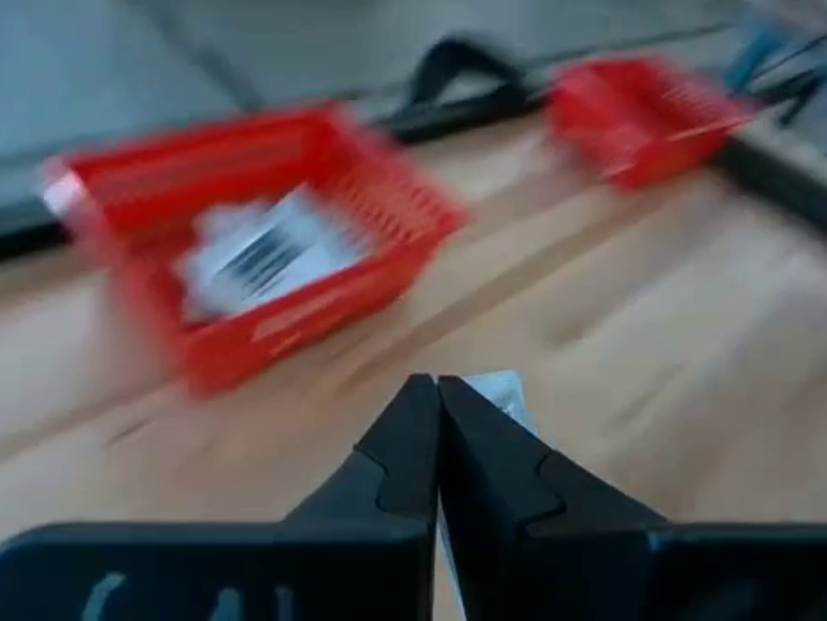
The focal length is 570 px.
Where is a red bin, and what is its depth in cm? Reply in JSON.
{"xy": [129, 192], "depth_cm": 26.1}
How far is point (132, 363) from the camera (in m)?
0.239
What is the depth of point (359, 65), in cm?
250.3
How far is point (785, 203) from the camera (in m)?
0.490
